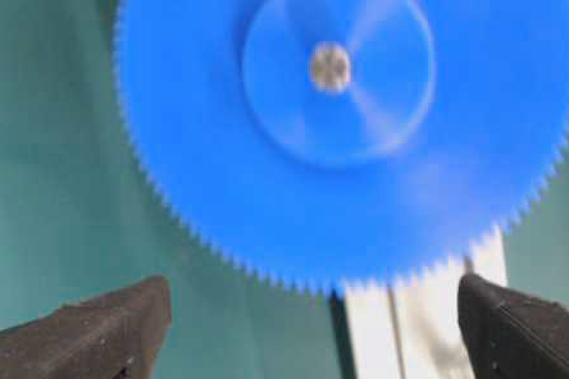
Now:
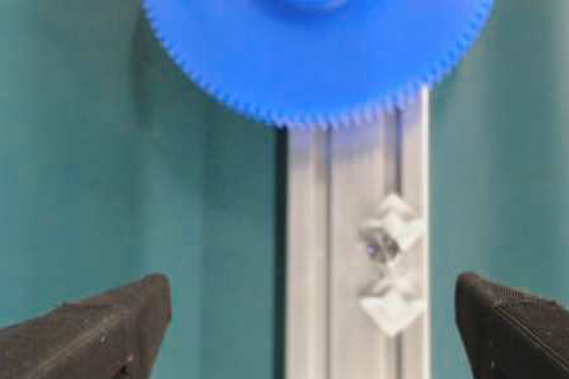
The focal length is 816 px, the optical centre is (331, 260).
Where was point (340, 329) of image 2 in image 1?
out of view
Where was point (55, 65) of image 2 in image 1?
[41, 183]
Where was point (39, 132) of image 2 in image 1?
[43, 263]
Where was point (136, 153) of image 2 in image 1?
[158, 276]
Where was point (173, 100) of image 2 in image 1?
hidden
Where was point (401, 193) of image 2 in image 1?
hidden
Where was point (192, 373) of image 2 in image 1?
out of view
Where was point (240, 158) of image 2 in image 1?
hidden
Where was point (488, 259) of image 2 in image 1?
out of view
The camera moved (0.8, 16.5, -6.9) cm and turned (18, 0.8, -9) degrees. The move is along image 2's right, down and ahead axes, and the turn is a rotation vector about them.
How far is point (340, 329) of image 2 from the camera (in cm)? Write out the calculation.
In image 1: out of view, so can't triangulate
Depth by eye ≈ 38.2 cm
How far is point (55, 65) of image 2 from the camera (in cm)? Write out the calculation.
In image 1: (41, 183)
Lens distortion: small
Corrected for the turn = (41, 183) rotated by (-18, -0.8, 9) degrees = (20, 395)
Shift in y = 395 - 65 = 330 px
Pixels from centre = 395 - 260 = 135 px
Depth = (focal length × move down - pixels from centre × move ahead) / shift = (816 × 16.5 - 135 × (-6.9)) / 330 = (13464 - (-931.5)) / 330 = 14395.5 / 330 = 43.6 cm
